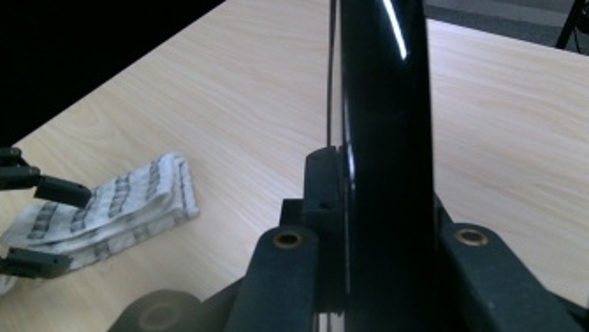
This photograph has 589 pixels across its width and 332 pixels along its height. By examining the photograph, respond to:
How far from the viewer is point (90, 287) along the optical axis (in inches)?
13.04

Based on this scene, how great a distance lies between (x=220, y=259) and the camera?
317mm

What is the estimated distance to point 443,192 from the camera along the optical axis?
0.999 ft

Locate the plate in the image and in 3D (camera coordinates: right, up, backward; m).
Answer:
(384, 78), at (0.016, 0.015, -0.066)

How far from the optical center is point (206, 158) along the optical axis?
39.4cm

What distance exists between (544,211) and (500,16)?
4.653 feet

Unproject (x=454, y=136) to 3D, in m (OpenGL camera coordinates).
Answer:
(0.146, 0.027, -0.337)

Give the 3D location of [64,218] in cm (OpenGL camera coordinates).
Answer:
(-20.4, -4.7, -35.5)

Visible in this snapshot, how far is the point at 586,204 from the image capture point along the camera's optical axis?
26.9 centimetres

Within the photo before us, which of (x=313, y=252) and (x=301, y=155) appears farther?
(x=301, y=155)

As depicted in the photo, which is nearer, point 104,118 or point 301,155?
point 301,155

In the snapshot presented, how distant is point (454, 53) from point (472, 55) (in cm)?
1.9

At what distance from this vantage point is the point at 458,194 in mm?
301

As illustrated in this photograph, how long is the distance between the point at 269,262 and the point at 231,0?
61.3cm

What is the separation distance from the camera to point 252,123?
41.1 cm

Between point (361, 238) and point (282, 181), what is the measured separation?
28.6 cm

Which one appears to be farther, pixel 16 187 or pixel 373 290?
pixel 16 187

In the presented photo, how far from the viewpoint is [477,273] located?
63 mm

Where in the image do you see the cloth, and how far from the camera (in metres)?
[116, 201], 0.350 metres
